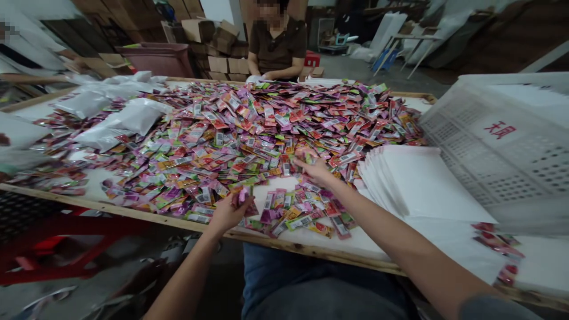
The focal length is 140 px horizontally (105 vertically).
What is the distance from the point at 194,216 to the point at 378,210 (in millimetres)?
452

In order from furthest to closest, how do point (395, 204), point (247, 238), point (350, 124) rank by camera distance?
1. point (350, 124)
2. point (395, 204)
3. point (247, 238)

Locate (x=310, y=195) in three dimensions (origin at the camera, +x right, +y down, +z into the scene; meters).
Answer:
(0.093, 0.143, 0.430)

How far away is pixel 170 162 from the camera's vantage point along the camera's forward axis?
1.344 ft

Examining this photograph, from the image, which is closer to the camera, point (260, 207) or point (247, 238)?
point (247, 238)

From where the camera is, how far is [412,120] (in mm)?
539

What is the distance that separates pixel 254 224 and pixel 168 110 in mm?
703

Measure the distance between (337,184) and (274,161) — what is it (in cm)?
25.5

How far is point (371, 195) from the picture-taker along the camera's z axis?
416 mm

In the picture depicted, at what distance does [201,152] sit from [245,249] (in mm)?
428

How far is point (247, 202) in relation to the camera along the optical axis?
0.333 m

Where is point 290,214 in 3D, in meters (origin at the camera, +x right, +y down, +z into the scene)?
(0.029, 0.198, 0.386)

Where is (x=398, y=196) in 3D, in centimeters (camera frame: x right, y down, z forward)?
(31.7, 12.8, 37.3)

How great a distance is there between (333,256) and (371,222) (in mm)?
143

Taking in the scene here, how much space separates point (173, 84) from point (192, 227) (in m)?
1.359

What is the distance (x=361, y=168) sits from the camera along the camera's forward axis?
1.535ft

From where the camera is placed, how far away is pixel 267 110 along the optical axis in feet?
1.460

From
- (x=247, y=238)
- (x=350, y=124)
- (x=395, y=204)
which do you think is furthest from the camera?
(x=350, y=124)

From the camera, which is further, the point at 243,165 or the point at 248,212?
the point at 243,165

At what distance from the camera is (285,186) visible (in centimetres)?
46.5

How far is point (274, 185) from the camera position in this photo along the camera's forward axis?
471 mm

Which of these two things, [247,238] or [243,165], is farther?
[243,165]

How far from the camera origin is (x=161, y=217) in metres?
0.377
